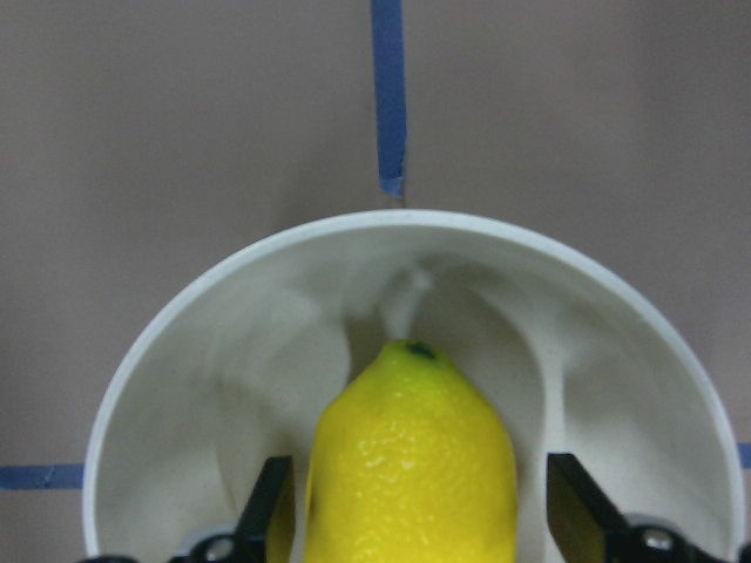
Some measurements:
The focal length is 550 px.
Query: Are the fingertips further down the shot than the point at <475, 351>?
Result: Yes
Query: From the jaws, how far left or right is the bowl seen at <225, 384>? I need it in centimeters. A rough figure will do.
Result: Left: 6 cm
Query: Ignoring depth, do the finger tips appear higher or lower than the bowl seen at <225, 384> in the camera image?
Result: Lower
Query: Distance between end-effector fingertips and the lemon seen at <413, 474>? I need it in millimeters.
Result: 27 mm
